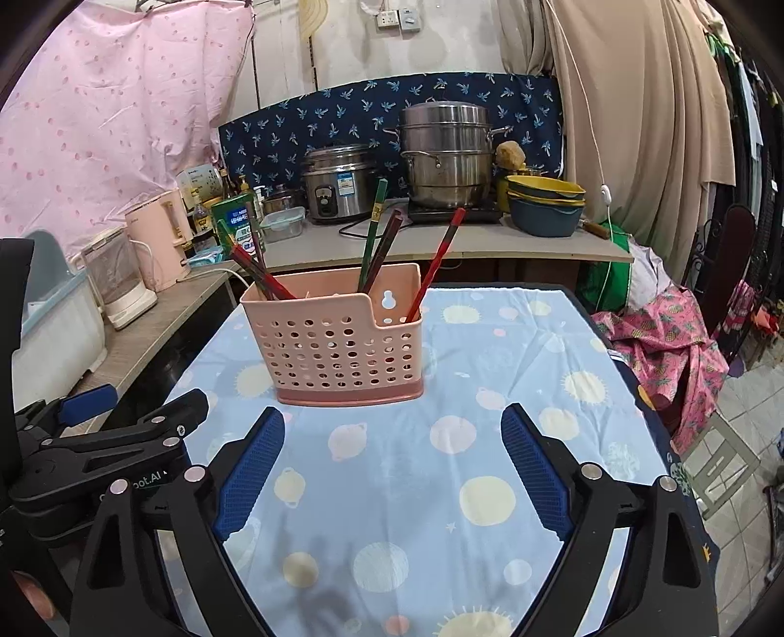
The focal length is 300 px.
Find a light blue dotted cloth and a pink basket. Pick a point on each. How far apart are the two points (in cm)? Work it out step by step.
Light blue dotted cloth: at (396, 518), depth ≈ 23.4 cm
Pink basket: at (333, 346), depth ≈ 30.8 cm
Difference in the image plane ≈ 16.5 cm
Depth difference = 30.8 - 23.4 = 7.4 cm
Total distance = √(difference in the image plane² + depth difference²) = √(16.5² + 7.4²) = 18.1 cm
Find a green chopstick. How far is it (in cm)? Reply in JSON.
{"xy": [382, 182], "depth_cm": 24.0}
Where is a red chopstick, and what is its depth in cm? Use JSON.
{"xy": [458, 215], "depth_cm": 29.4}
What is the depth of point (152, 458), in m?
0.078
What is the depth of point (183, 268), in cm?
67.3
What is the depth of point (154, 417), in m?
0.102
